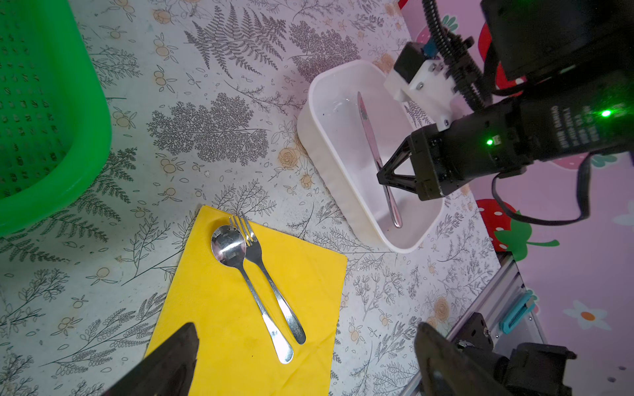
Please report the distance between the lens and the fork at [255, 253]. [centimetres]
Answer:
26.3
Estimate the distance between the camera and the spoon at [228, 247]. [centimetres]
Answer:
22.9
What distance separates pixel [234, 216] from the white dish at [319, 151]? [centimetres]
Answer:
13.0
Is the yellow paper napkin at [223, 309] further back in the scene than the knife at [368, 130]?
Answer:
No
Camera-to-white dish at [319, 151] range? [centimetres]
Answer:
28.8
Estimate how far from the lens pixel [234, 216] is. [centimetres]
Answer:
25.9
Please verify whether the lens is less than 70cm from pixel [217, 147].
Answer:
Yes
